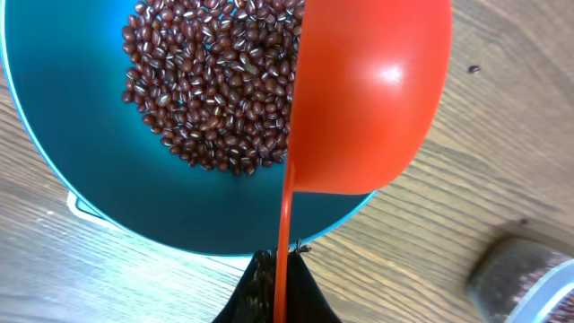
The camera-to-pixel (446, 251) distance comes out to 27.3 cm.
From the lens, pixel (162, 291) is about 25.5 cm away.
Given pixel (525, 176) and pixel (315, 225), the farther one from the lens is pixel (525, 176).
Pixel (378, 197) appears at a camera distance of 25.2 cm.
